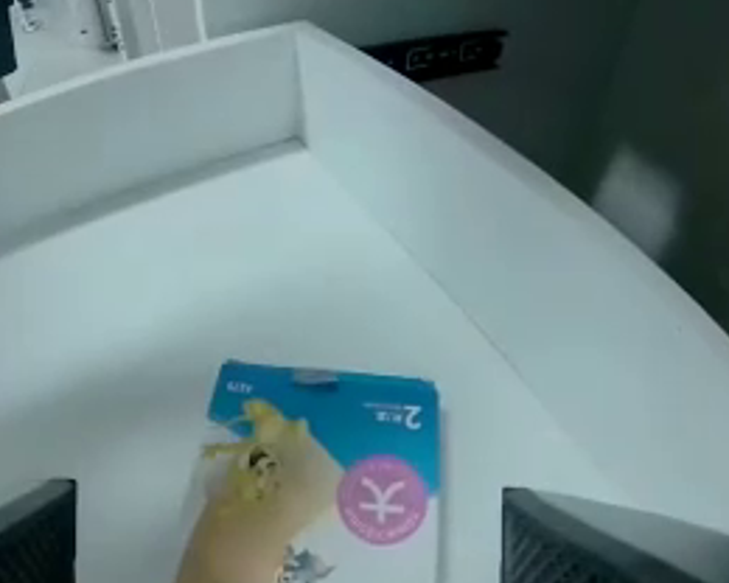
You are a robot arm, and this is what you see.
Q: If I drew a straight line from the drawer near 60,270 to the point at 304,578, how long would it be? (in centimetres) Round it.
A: Best guess: 20 centimetres.
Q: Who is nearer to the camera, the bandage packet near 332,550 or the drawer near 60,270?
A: The closer one is the bandage packet.
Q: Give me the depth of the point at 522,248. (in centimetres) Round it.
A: Looks like 17 centimetres.
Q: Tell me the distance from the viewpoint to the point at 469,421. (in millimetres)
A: 178 millimetres or so.
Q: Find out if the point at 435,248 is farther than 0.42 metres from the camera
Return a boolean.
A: False
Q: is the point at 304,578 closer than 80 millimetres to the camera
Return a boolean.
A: False
